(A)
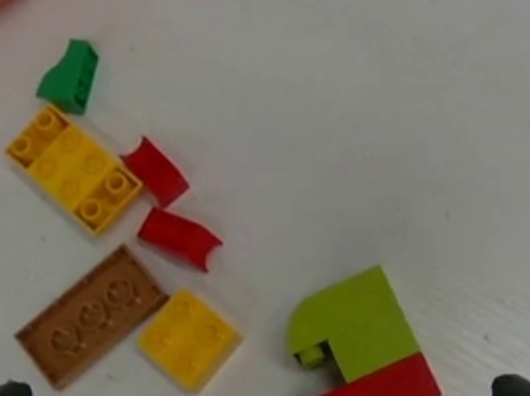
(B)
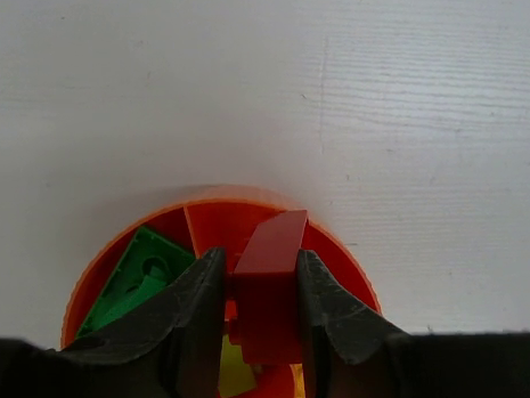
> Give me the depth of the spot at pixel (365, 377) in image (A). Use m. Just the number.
0.296
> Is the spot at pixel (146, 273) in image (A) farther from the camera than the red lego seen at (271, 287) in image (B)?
Yes
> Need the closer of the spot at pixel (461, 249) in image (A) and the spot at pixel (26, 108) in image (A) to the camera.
spot at pixel (461, 249) in image (A)
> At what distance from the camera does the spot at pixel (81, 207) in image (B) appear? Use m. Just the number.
0.285
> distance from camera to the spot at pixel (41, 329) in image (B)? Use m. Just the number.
0.296
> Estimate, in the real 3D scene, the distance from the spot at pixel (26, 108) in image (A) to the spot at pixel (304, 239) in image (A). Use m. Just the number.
0.154
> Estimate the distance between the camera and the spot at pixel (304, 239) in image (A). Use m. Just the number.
0.351
